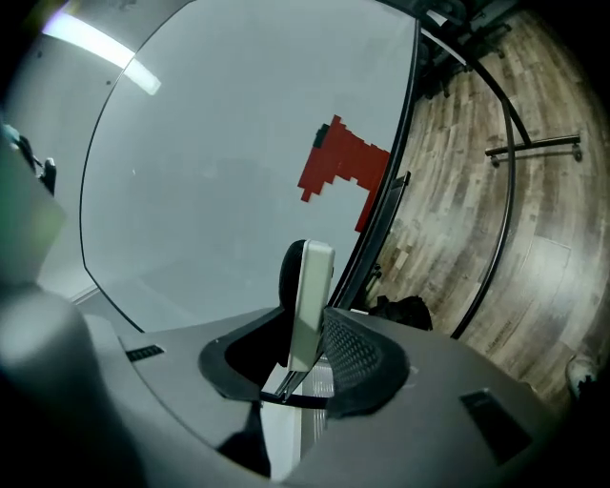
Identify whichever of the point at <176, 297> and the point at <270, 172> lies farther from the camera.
the point at <176, 297>
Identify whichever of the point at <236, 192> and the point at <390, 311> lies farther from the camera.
the point at <390, 311>
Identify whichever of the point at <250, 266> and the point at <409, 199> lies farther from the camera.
the point at <409, 199>
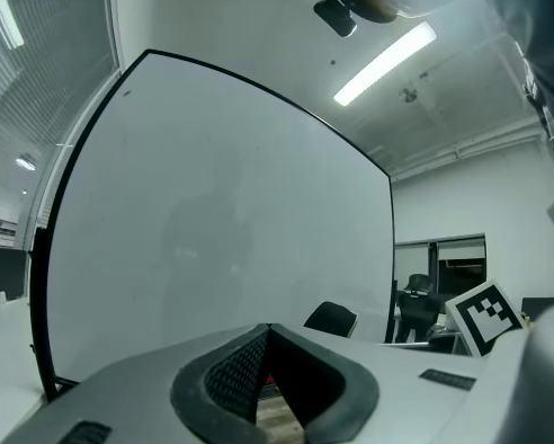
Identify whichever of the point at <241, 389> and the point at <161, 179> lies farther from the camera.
the point at <161, 179>
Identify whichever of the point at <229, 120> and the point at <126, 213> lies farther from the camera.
the point at <229, 120>
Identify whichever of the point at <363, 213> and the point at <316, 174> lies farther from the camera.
the point at <363, 213>
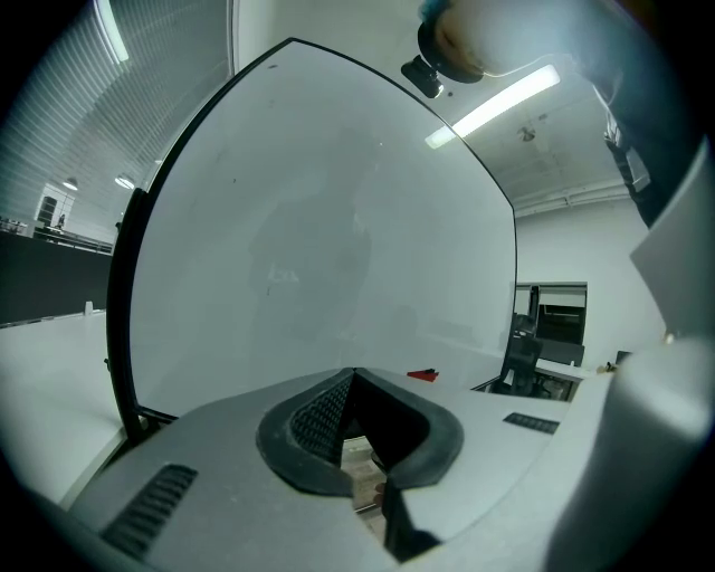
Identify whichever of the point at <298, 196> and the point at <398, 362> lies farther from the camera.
the point at <398, 362>
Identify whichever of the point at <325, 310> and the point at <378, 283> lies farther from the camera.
the point at <378, 283>
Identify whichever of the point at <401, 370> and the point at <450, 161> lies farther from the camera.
the point at <450, 161>
